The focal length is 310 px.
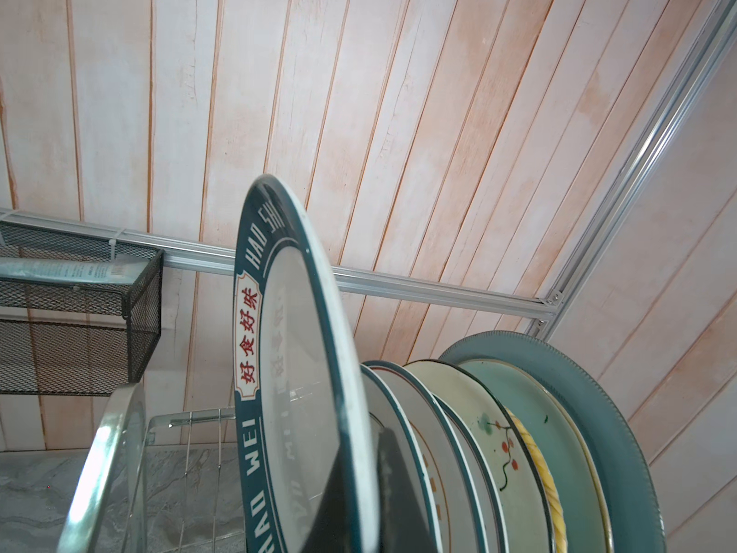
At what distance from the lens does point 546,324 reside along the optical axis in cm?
69.8

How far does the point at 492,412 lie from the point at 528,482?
0.041 metres

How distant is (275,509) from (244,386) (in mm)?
73

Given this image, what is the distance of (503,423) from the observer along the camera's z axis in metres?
0.209

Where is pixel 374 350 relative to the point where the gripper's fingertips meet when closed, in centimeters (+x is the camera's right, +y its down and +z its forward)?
(1.3, 9.3, 54.9)

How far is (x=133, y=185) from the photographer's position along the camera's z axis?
1.328 feet

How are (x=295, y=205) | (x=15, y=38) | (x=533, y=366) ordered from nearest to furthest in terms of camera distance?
(x=295, y=205)
(x=533, y=366)
(x=15, y=38)

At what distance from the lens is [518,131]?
0.514 m

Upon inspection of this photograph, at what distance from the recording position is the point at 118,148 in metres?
0.383

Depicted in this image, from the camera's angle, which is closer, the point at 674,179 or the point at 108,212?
the point at 108,212

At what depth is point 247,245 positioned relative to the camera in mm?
182

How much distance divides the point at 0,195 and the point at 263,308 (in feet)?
1.415

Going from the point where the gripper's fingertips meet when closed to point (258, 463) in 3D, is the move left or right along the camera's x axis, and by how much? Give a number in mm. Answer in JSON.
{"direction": "left", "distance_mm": 68}

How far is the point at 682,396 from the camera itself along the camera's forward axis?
50.3cm

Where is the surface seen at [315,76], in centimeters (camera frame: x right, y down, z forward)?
(-7.1, -25.3, 41.1)

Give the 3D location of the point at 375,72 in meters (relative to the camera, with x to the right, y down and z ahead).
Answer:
(0.009, -0.268, 0.428)

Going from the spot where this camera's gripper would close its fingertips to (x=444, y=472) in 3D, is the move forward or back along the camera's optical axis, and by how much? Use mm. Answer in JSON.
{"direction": "forward", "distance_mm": 84}

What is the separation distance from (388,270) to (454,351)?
10.15 inches

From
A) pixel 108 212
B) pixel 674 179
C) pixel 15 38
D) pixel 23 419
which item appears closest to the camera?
pixel 15 38

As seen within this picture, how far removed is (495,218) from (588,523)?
0.468 metres

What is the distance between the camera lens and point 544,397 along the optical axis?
24.1 cm

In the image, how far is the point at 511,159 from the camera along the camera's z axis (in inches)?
21.02

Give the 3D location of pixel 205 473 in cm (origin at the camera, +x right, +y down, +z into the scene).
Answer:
(-28.9, 32.7, 55.2)

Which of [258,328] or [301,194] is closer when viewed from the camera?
[258,328]

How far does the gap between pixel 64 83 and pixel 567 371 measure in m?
0.579

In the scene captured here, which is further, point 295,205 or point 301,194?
point 301,194

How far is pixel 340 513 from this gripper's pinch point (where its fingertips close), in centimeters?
3.7
